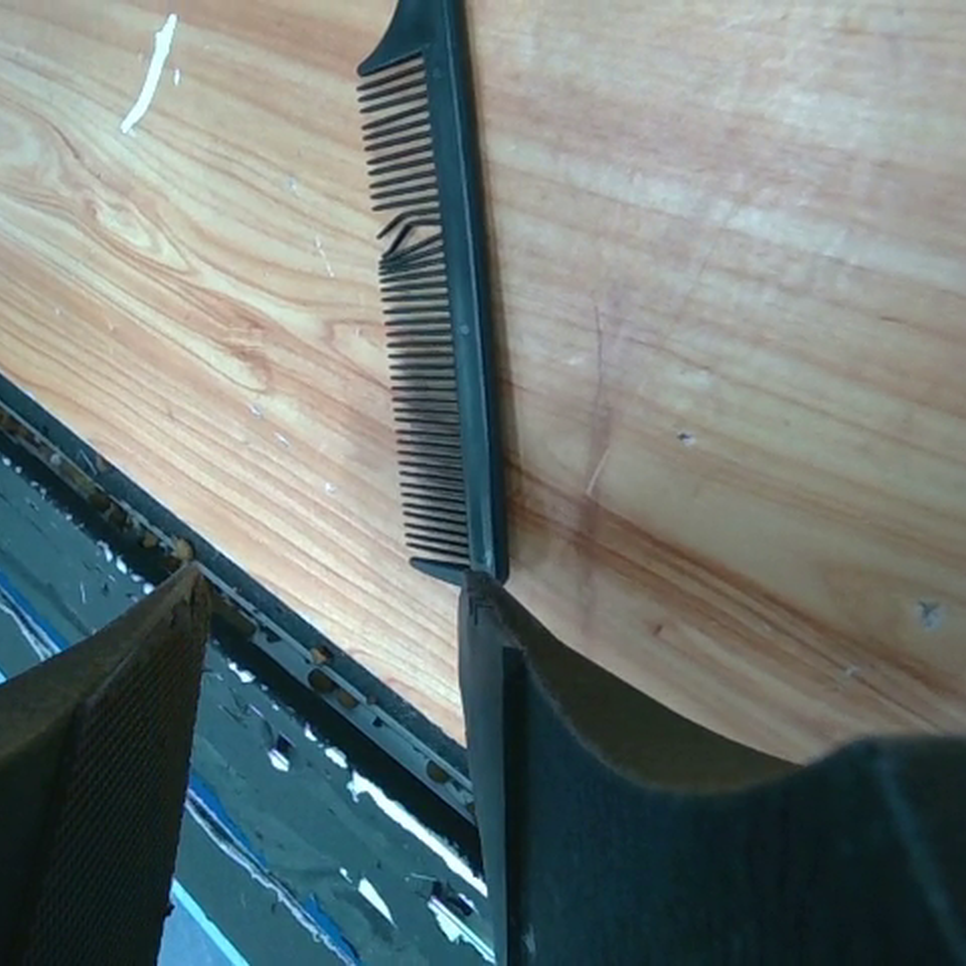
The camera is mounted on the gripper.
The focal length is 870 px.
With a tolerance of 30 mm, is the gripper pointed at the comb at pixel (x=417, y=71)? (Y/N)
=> N
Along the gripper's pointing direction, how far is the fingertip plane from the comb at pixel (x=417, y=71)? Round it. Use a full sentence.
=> The gripper's remaining advance to be level with the comb at pixel (x=417, y=71) is 6 cm.
